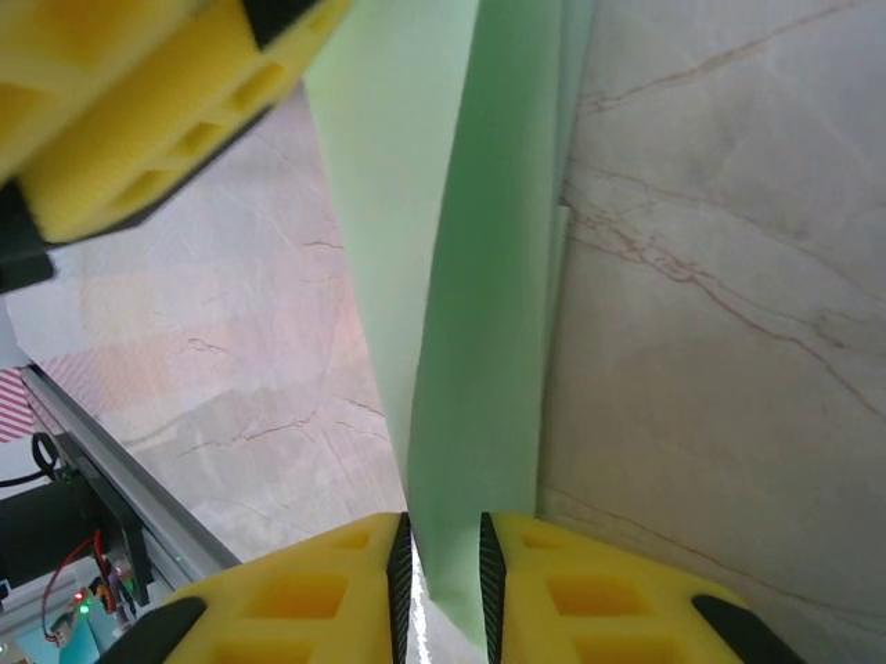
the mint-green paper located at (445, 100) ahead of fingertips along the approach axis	0.027 m
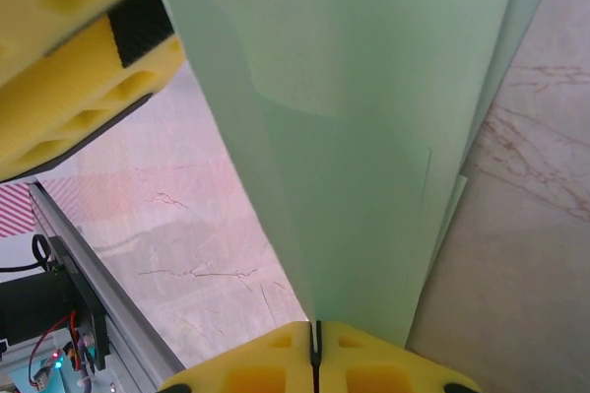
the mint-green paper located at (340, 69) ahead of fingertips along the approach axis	0.012 m
